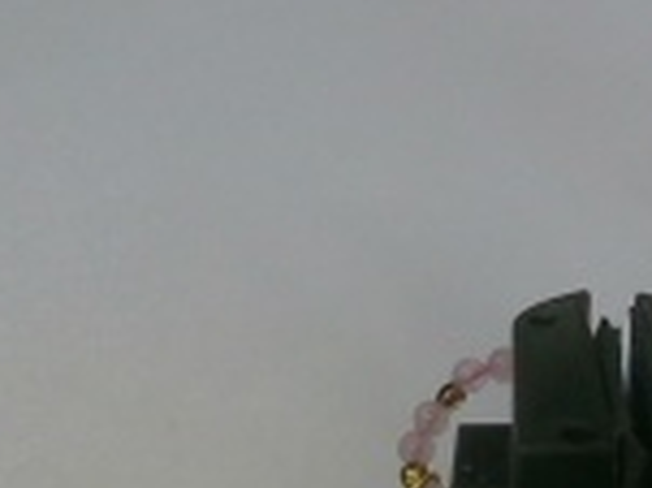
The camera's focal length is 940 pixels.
Please tell me whether the point at (x=157, y=231) or the point at (x=36, y=53) is farther from the camera. Reply in plain English. Answer: Looks like the point at (x=36, y=53).
distance the point at (x=157, y=231) and the point at (x=36, y=53)
[millimetres] Reply in plain English. Answer: It's about 96 mm.
Which is nearer to us in this shot, the point at (x=412, y=399) or the point at (x=295, y=71)? Reply in plain English. Answer: The point at (x=412, y=399).
How far into the scene is the point at (x=213, y=127), counting from the camera (millimetres)? Reply in plain English. Answer: Roughly 317 mm.
Looking at this photo, is the point at (x=304, y=101) or the point at (x=563, y=399) farther from where the picture was taken? Reply in plain English. Answer: I think the point at (x=304, y=101).
Work out how far the point at (x=304, y=101) is from the point at (x=412, y=399). [millimetres] Reply in plain English. Answer: About 120 mm apart.
